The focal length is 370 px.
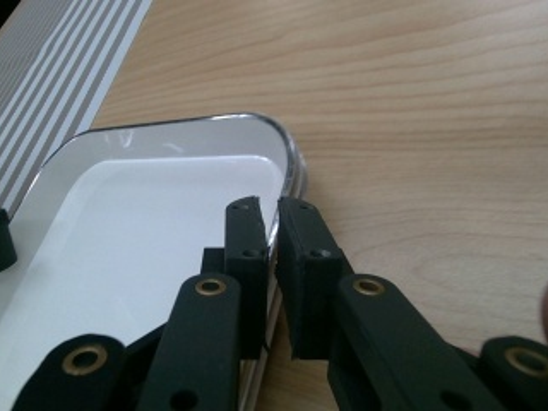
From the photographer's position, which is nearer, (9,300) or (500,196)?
(500,196)

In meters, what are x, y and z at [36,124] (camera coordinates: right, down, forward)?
(-0.195, -0.067, 0.288)

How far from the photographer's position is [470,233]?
0.123 meters

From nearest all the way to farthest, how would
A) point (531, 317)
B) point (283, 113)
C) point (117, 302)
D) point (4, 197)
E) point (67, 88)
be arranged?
point (531, 317), point (117, 302), point (283, 113), point (4, 197), point (67, 88)

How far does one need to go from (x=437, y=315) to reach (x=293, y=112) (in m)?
0.107

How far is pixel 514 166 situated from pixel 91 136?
18.6cm

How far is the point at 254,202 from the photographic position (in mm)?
101

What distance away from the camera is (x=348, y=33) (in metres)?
0.190

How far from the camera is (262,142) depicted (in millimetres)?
151

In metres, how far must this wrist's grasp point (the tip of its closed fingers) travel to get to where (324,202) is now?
0.043

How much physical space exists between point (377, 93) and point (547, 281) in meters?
0.094

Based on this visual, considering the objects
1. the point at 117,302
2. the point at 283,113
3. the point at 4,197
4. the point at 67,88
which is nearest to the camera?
the point at 117,302

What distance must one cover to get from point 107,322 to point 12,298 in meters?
0.063

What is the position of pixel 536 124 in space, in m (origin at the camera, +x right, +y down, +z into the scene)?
(0.087, -0.027, 0.132)

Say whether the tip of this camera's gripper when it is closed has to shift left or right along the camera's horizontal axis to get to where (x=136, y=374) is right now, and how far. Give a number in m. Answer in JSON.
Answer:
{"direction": "left", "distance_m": 0.019}

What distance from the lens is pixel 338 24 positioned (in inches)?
7.75

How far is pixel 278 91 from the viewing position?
190mm

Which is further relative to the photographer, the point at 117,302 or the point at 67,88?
the point at 67,88

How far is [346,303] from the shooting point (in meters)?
0.066

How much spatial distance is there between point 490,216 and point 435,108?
49mm

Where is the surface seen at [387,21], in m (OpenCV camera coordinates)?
(0.054, -0.088, 0.183)

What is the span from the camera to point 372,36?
0.597ft

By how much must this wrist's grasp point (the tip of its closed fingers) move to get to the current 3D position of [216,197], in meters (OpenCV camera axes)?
(-0.023, -0.010, 0.050)

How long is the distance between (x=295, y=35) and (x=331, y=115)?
0.067 metres

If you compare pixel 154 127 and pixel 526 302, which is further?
pixel 154 127

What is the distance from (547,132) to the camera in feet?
0.426

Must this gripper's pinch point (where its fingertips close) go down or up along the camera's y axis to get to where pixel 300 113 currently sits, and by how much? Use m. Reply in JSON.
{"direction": "up", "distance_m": 0.049}
